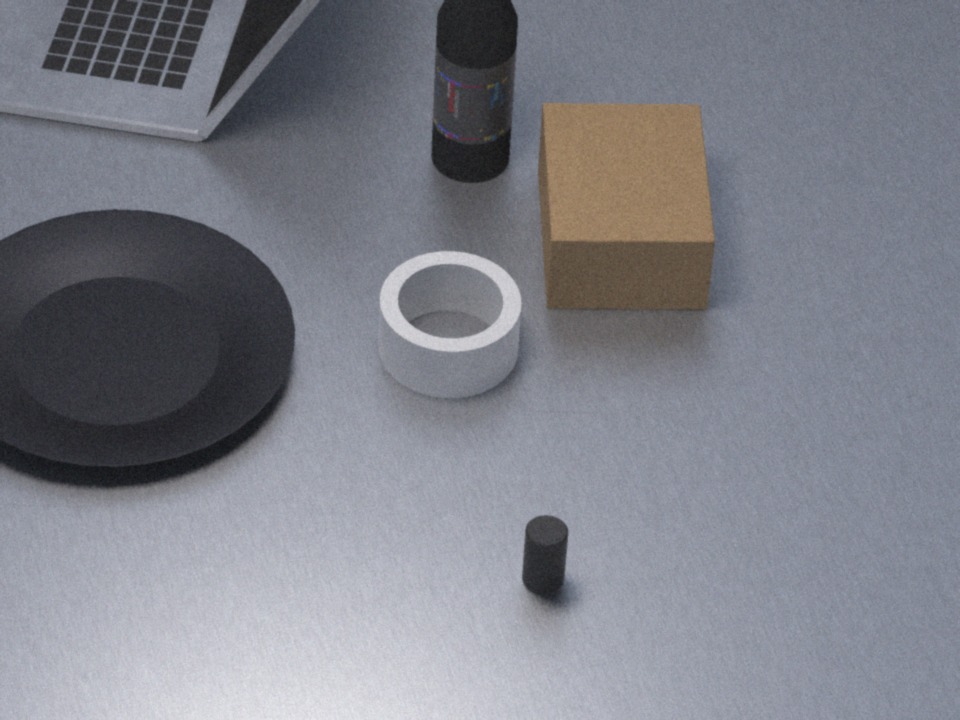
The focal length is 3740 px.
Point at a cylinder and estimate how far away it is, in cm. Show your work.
Position in the image: (545, 554)
Opposite edges: (541, 593), (548, 515)
Size in pixels = √((548 - 541)² + (593 - 515)²) = 78 px
Actual size ≈ 5.6 cm
Depth = focal length × actual size / size in pixels = 3740 × 5.6 / 78 = 268.5 cm
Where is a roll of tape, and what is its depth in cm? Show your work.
Position in the image: (447, 356)
Opposite edges: (379, 322), (519, 326)
Size in pixels = √((519 - 379)² + (326 - 322)²) = 140 px
Actual size ≈ 10.0 cm
Depth = focal length × actual size / size in pixels = 3740 × 10.0 / 140 = 267.1 cm
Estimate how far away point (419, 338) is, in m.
2.66
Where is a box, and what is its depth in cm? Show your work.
Position in the image: (625, 206)
Opposite edges: (540, 206), (710, 206)
Size in pixels = 710 - 540 = 170 px
Actual size ≈ 12.6 cm
Depth = focal length × actual size / size in pixels = 3740 × 12.6 / 170 = 277.2 cm
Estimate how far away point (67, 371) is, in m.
2.68
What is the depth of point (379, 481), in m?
2.62
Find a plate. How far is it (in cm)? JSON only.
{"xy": [134, 337], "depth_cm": 270.6}
